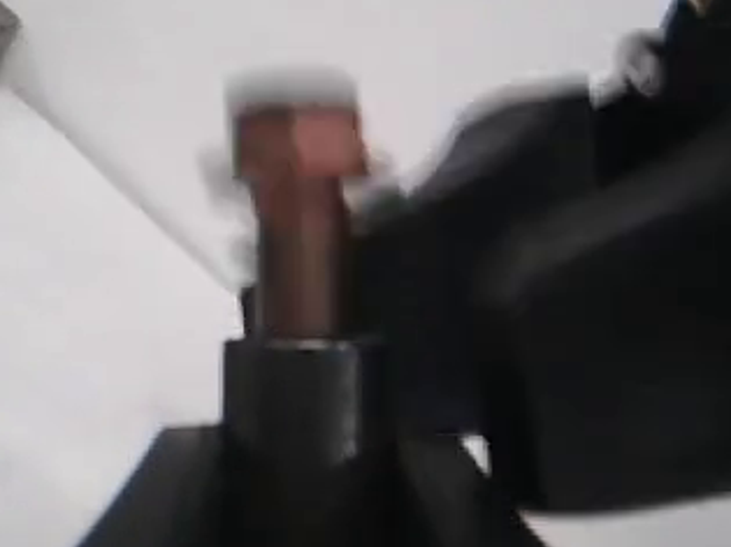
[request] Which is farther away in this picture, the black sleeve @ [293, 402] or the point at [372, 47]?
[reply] It would be the point at [372, 47].
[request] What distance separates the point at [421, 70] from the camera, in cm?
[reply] It's 82.6 centimeters away.
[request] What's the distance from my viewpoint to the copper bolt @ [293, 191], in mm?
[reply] Depth: 116 millimeters.
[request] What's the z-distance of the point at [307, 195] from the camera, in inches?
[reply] 4.6 inches from the camera.
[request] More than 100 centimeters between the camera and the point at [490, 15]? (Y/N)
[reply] N
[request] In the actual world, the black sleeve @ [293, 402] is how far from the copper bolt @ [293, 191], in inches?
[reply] Straight line: 0.9 inches.
